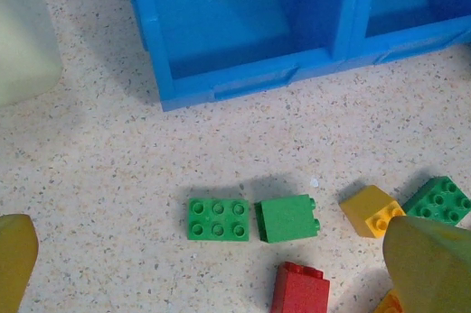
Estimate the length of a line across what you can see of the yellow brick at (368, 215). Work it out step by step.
Real size ≈ 3.8 cm
Edges: (353, 225), (393, 199)
Size in pixels = sqrt((393 - 353)^2 + (225 - 199)^2) = 48 px
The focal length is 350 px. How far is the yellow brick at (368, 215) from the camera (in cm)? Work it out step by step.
Depth = focal length * real size / size in pixels = 350 * 3.8 / 48 = 27.7 cm
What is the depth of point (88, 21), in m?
0.346
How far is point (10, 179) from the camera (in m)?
0.298
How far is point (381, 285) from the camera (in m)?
0.283
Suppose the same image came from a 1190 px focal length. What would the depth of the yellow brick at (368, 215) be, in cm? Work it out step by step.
Depth = focal length * real size / size in pixels = 1190 * 3.8 / 48 = 94.2 cm
